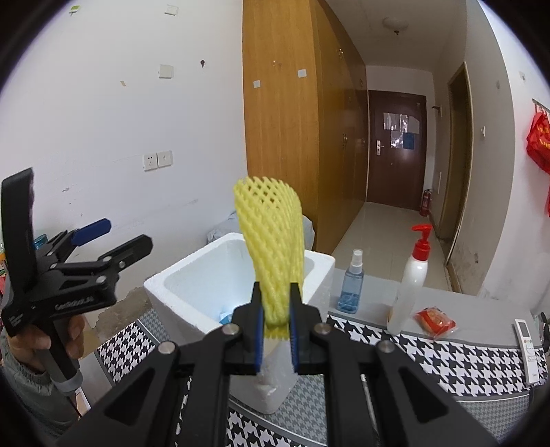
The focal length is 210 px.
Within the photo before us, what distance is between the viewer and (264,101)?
1294 millimetres

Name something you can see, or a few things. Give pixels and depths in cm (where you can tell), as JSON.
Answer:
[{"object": "white foam box", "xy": [193, 279], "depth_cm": 26.8}, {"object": "red packet", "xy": [435, 321], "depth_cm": 28.3}, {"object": "yellow foam net sleeve", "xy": [271, 248]}, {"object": "houndstooth-patterned table", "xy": [447, 358]}, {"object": "remote", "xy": [528, 347]}, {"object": "blue spray bottle", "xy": [352, 285], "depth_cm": 35.4}]

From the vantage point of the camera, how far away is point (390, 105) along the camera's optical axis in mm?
2641

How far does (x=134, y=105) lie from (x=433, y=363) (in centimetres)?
138.9

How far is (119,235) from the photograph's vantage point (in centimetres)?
84.8

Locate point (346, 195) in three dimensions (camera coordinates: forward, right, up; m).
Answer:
(2.132, 0.755, 0.411)

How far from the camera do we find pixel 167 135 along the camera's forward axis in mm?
957

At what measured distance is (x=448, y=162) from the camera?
1828mm

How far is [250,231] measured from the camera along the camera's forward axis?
0.395 ft

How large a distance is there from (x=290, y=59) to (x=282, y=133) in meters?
0.561

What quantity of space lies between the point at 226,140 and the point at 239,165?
0.236 metres

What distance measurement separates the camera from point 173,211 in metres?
1.123

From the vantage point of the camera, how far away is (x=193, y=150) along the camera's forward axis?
1.136 m

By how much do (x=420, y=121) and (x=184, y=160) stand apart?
11.545 ft

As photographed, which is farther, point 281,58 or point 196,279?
point 281,58

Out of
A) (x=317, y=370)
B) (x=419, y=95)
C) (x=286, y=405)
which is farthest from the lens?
(x=419, y=95)

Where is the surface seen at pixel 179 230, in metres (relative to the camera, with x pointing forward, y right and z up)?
(1.186, -0.580, 0.024)
